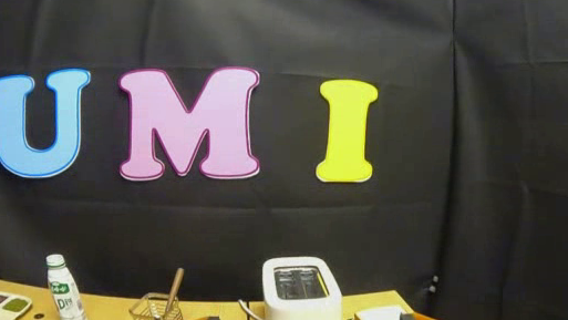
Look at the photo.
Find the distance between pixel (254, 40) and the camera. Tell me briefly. Approximately 95.1 cm.
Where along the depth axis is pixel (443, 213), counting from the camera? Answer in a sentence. I'd estimate 111.5 cm.
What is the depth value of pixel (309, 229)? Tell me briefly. Around 100.7 cm.
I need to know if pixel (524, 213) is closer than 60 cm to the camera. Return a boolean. false
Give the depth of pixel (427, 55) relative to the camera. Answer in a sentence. I'd estimate 107.4 cm.
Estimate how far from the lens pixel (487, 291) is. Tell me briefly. About 94.4 cm from the camera.
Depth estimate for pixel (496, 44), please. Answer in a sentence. Pixel (496, 44) sits about 95.8 cm away.
